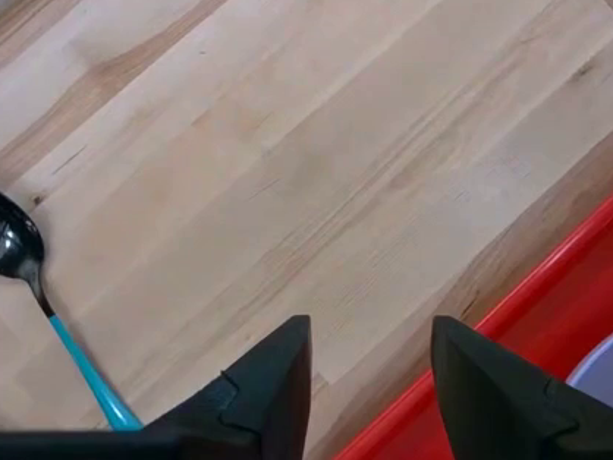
Question: To get the teal handle at pixel <115, 406> centred in the shot as soon as possible, should the camera turn left or right?
Answer: Left.

Question: To spot the teal handle at pixel <115, 406> near the end of an edge-to-edge sweep of the photo, should the sweep begin at the right or left edge?
Answer: Right.

